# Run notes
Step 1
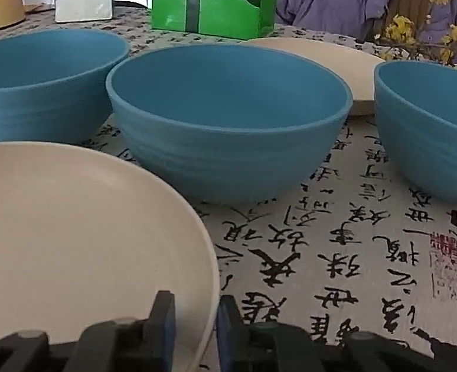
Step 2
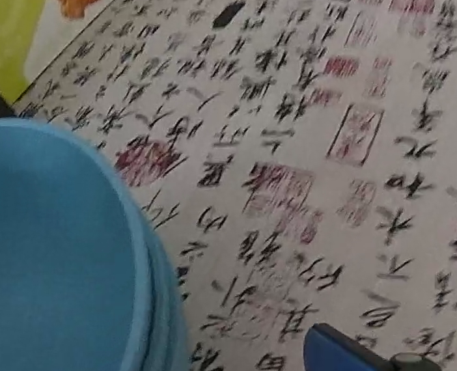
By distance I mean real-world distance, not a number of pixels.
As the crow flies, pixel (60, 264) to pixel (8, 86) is 10.5 inches.
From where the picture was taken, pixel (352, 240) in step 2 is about 9.4 inches away.
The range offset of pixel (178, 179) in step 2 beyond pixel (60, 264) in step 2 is 3.5 inches.
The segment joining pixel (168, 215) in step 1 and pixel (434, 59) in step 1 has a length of 20.3 inches.
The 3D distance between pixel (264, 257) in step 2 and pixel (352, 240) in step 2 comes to 1.8 inches.
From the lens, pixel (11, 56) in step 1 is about 13.8 inches away.
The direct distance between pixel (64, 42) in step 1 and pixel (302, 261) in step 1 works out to 11.2 inches.
